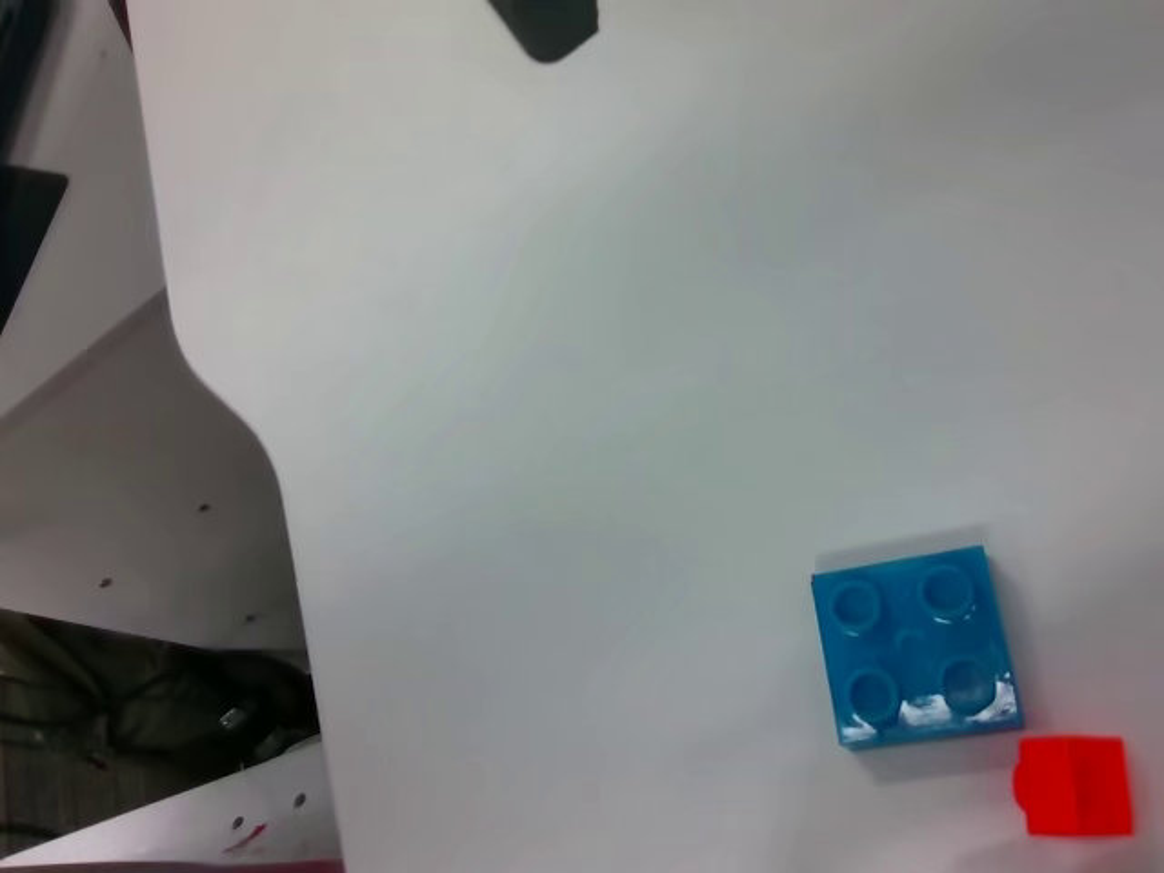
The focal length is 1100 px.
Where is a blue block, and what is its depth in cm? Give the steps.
Position in the image: (913, 639)
Endpoints: (900, 557), (933, 740)
Size in pixels = sqrt((933 - 900)^2 + (740 - 557)^2) = 186 px
True size ≈ 3.2 cm
Depth = focal length * true size / size in pixels = 1100 * 3.2 / 186 = 18.9 cm
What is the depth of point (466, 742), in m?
0.232
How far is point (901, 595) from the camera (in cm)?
19.8
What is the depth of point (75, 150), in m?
0.682
